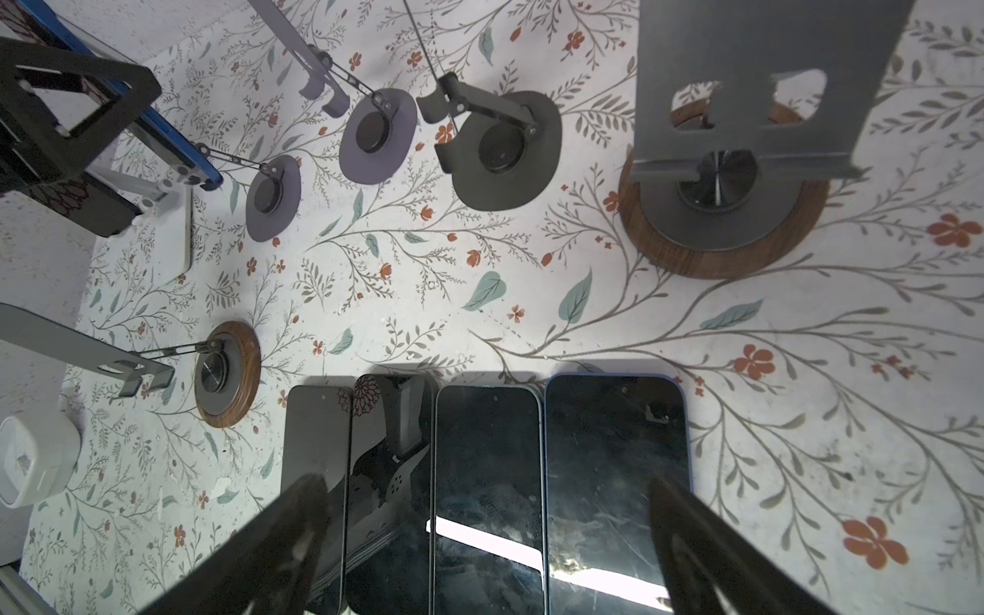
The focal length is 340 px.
move needed by the fingertips to reach the phone at (x=487, y=519), gripper frame
I need it in cm.
0.1 to the left; 11.1 down; 6.5 forward
